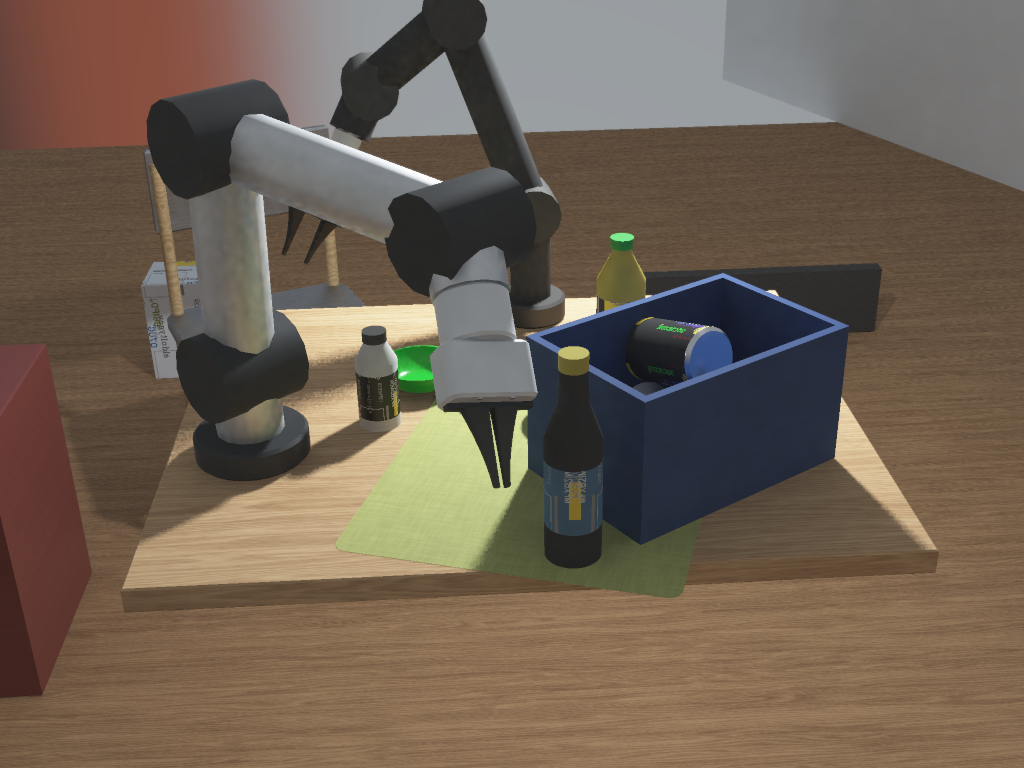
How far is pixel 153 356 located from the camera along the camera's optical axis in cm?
367.1

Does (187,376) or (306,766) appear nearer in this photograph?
(187,376)

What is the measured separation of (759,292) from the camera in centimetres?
151.3

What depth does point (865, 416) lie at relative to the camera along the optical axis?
11.249 feet

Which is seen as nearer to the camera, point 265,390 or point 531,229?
point 531,229

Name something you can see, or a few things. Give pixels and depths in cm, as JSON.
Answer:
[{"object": "bottle", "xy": [573, 469], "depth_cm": 125.7}]

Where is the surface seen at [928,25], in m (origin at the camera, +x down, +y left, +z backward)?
(-1.500, -1.743, -5.342)

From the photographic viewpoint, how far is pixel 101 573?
2843 millimetres

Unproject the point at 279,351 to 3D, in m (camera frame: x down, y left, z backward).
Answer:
(-0.037, 0.265, -1.456)

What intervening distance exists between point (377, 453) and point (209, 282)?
29.1cm

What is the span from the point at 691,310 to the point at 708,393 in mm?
244

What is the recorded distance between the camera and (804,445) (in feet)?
4.775

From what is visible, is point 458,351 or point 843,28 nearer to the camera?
point 458,351

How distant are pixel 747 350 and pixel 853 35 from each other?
4664mm

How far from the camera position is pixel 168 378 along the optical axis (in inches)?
146.01

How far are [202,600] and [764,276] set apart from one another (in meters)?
2.770

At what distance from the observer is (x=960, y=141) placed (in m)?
5.315

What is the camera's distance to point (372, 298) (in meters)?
4.213
